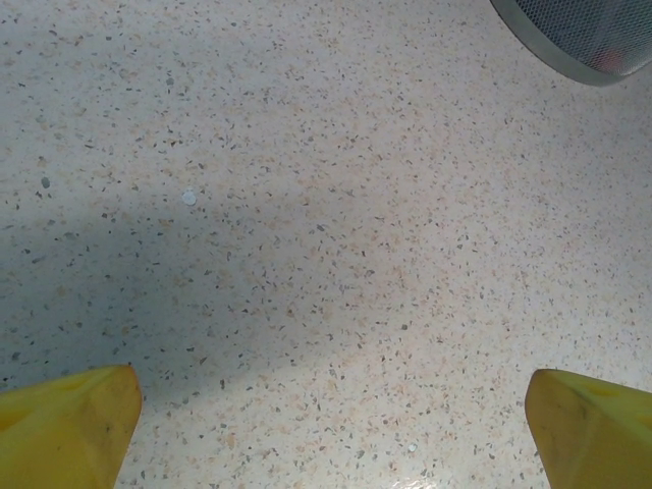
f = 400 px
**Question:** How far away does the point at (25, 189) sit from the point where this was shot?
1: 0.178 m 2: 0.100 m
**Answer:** 1

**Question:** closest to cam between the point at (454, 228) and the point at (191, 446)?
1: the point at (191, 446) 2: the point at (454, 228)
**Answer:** 1

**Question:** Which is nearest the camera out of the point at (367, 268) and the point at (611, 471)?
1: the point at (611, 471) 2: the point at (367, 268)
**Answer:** 1

